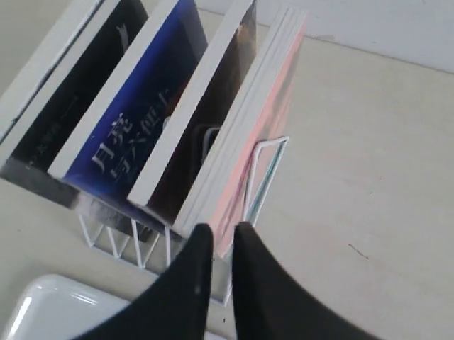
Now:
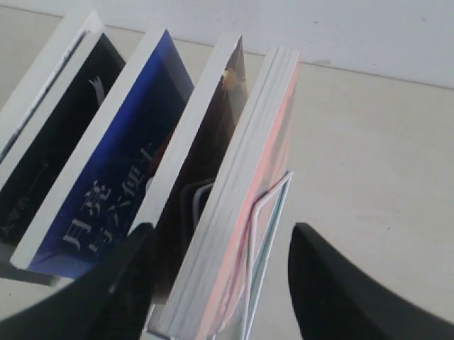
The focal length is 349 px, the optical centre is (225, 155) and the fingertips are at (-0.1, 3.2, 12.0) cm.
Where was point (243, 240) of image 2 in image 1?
[244, 174]
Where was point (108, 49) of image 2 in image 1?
[133, 2]
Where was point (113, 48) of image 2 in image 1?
[138, 1]
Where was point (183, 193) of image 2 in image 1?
[195, 132]
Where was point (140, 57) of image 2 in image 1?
[161, 12]
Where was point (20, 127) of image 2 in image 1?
[56, 62]
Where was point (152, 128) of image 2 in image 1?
[169, 77]
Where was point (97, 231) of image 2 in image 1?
[118, 159]
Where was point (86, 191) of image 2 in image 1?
[113, 121]
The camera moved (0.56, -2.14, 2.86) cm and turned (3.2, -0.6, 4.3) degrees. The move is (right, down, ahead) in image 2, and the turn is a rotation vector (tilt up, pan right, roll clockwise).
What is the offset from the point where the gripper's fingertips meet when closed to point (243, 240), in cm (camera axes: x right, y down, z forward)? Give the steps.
Same point in image 1: (244, 174)
Lens distortion: small
Corrected for the turn = (244, 174) rotated by (-3.2, 0.6, -4.3) degrees = (250, 192)
Shift in y = 192 - 240 = -48 px
Pixels from centre = 192 - 155 = 37 px
Depth = (focal length * move down - pixels from centre * move ahead) / shift = (349 * (-2.14) - 37 * 2.86) / (-48) = (-746.86 - 105.82) / (-48) = -852.68 / (-48) = 17.8 cm
Right of the camera = (x - centre x) * depth / focal length = (243 - 225) * 17.8 / 349 = 0.9 cm
Down from the camera = (y - centre y) * depth / focal length = (240 - 155) * 17.8 / 349 = 4.3 cm
Offset = (right, down, depth) - fingertips = (0.9, 4.3, 17.8) - (-0.1, 3.2, 12.0) = (1.0, 1.1, 5.8) cm
If I closed now, would that point be between the fingertips? no
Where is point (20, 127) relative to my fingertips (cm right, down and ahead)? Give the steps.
Same point in image 1: (56, 62)
Lens distortion: small
Corrected for the turn = (56, 62) rotated by (-3.2, 0.6, -4.3) degrees = (57, 95)
Shift in x = 57 - 20 = 37 px
Pixels from centre = 57 - 225 = -168 px
Depth = (focal length * move right - pixels from centre * move ahead) / shift = (349 * 0.56 - (-168) * 2.86) / 37 = (195.44 - (-480.48)) / 37 = 675.92 / 37 = 18.3 cm
Right of the camera = (x - centre x) * depth / focal length = (20 - 225) * 18.3 / 349 = -10.7 cm
Down from the camera = (y - centre y) * depth / focal length = (127 - 155) * 18.3 / 349 = -1.5 cm
Offset = (right, down, depth) - fingertips = (-10.7, -1.5, 18.3) - (-0.1, 3.2, 12.0) = (-10.6, -4.7, 6.3) cm
If I closed now, would that point be between the fingertips? no
